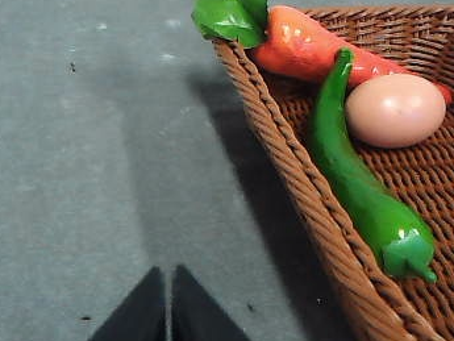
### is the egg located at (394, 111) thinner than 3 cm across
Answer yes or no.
No.

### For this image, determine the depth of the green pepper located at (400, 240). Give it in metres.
Around 0.250 m.

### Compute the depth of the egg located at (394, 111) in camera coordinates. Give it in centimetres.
Around 34.3 cm.

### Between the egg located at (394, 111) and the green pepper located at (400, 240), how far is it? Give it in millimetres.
Around 114 mm.

